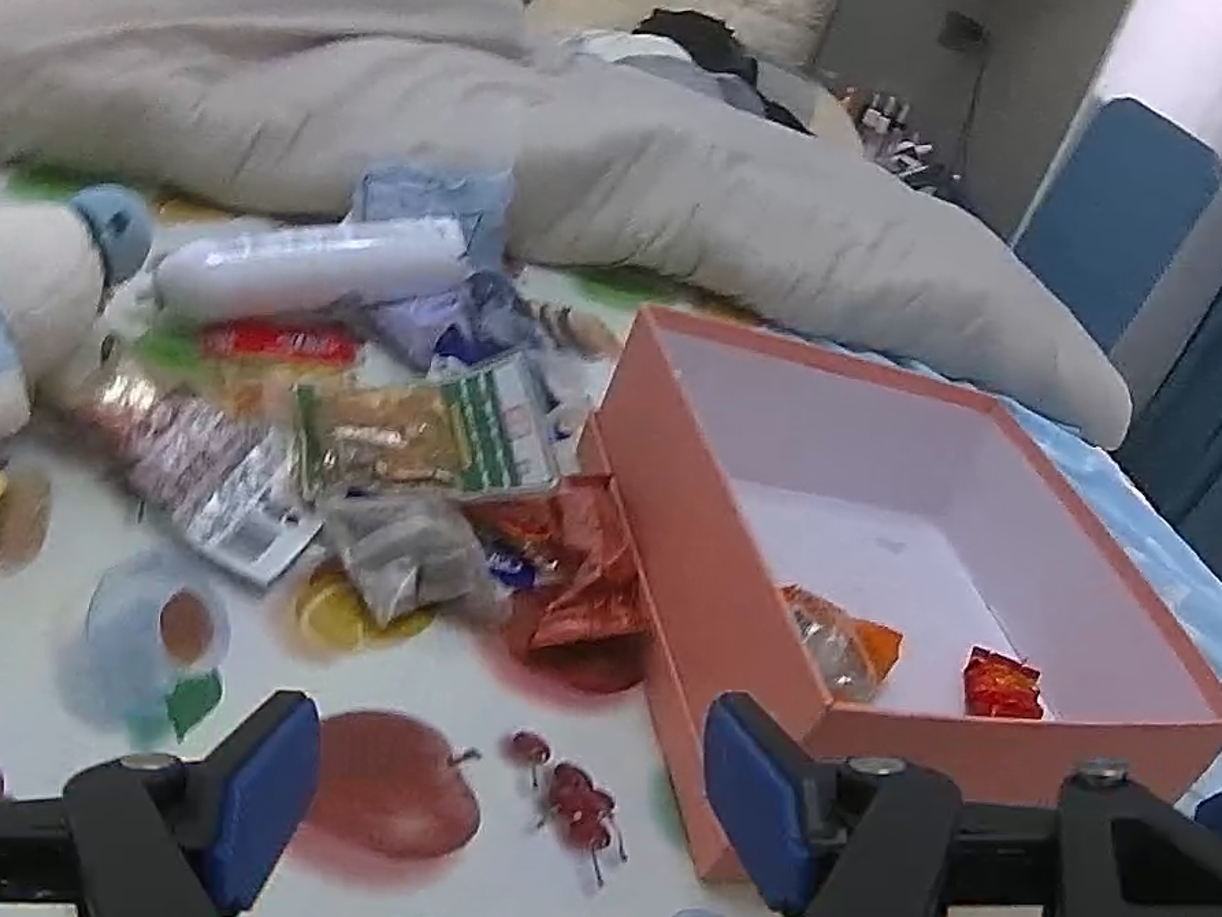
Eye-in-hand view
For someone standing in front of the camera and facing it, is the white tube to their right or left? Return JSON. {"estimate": "right"}
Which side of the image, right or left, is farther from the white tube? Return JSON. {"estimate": "right"}
